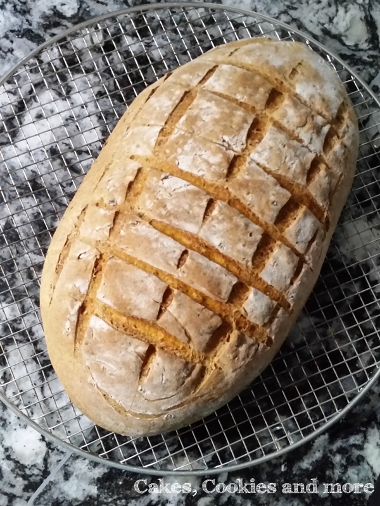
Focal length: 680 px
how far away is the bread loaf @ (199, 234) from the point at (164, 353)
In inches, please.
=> 3.0
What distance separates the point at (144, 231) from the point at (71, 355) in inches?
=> 3.7
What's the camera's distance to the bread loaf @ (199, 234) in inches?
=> 16.6
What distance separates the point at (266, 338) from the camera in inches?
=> 17.3
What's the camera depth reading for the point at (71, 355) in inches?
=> 17.1
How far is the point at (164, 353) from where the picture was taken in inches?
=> 16.4
